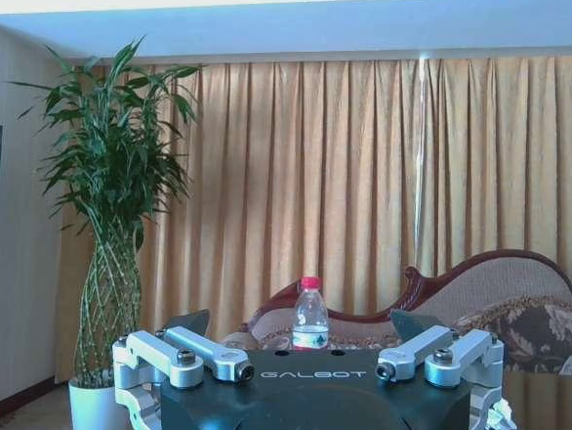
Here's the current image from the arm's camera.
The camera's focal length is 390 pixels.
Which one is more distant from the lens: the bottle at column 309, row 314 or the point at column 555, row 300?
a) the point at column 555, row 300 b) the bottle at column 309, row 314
a)
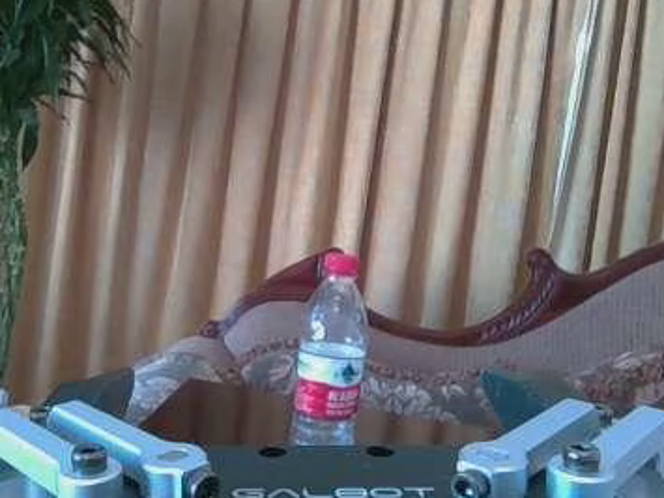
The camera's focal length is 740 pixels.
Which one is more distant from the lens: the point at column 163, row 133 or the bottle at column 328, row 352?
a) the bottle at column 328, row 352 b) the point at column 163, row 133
b)
